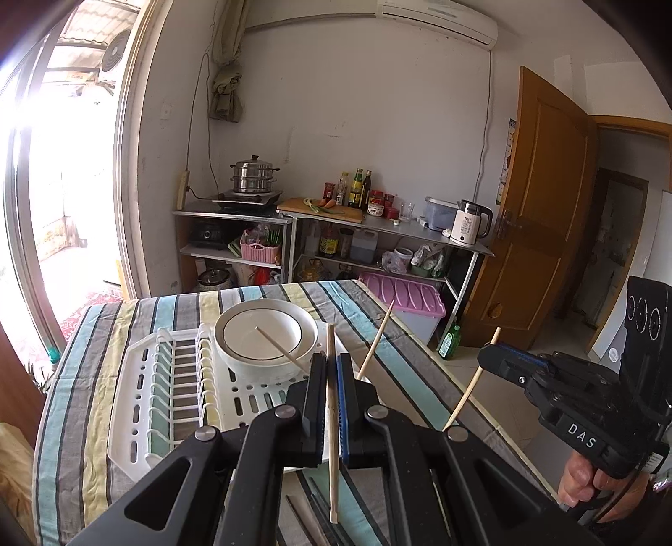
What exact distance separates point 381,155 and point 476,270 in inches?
36.83

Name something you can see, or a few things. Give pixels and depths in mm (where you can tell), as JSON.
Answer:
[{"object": "bench", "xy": [84, 420]}, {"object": "loose chopstick", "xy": [274, 343], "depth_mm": 353}]

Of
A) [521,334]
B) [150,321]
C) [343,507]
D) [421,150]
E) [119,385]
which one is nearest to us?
[343,507]

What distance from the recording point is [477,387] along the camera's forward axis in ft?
4.440

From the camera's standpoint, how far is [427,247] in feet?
4.833

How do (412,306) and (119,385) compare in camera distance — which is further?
(412,306)

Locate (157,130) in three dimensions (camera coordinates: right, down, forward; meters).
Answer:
(-0.889, -0.830, 0.883)

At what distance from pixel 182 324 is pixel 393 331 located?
0.441m

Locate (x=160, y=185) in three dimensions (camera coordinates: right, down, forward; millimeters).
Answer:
(-920, -580, 1064)

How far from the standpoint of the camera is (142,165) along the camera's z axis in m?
0.889

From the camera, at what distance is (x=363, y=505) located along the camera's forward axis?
225mm

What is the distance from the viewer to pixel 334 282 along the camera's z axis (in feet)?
2.296

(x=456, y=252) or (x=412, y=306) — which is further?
(x=456, y=252)

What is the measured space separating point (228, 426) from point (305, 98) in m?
1.776

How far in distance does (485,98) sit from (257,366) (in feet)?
6.564

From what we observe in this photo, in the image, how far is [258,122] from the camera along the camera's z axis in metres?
1.403

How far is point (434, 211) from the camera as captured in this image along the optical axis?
4.601ft

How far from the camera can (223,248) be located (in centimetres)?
144.5
